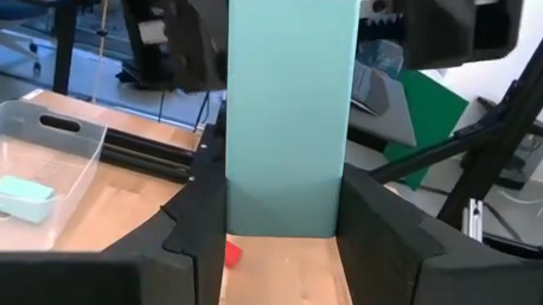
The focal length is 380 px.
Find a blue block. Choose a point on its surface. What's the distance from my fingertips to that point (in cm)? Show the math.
Where the fingertips would meet: pixel (283, 181), depth: about 11.0 cm
Blue block: pixel (293, 27), depth: about 9.3 cm
Ahead = object depth - fingertip depth = 9.3 - 11.0 = -1.7 cm
Right of the fingertips: about 0.1 cm
Down from the fingertips: about -4.0 cm
Straight-line distance = sqrt(ahead^2 + right^2 + down^2) = sqrt((-1.7)^2 + 0.1^2 + (-4.0)^2) = 4.3 cm
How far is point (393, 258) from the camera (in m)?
0.068
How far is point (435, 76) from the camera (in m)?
3.052
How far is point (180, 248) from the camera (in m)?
0.061
